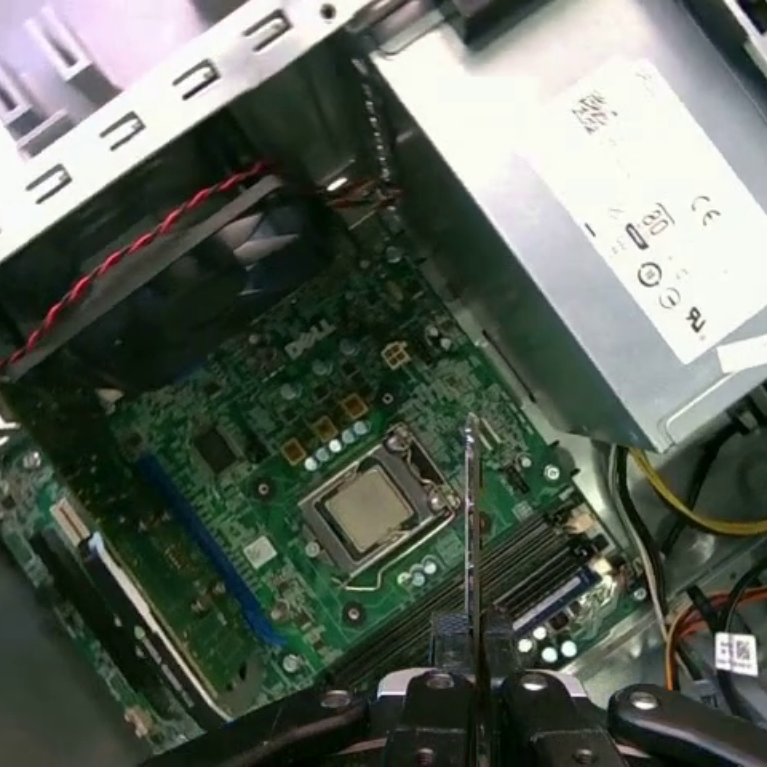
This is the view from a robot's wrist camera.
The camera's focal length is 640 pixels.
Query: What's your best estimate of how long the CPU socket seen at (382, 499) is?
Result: 2.5 in.
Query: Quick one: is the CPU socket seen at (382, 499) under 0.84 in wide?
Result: Nope.
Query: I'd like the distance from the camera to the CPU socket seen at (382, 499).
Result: 11.9 in.
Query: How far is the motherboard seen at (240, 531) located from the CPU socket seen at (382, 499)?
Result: 2.8 in.
